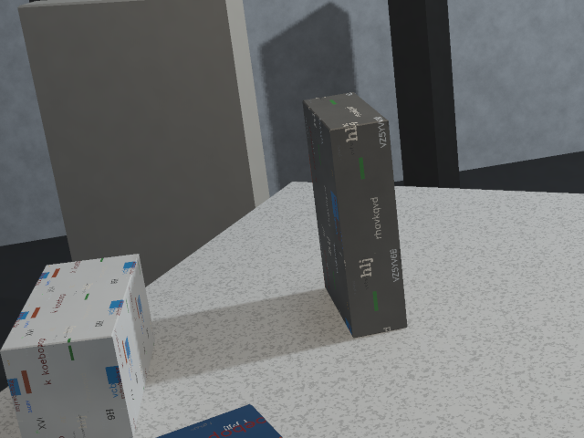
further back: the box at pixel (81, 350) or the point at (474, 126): The point at (474, 126)
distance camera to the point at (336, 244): 713 mm
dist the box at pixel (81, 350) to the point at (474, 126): 2819 mm
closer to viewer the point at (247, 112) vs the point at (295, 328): The point at (295, 328)
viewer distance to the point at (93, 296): 660 mm
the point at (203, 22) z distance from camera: 1696 mm
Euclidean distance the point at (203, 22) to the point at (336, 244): 1062 mm
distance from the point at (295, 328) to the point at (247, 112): 1045 mm
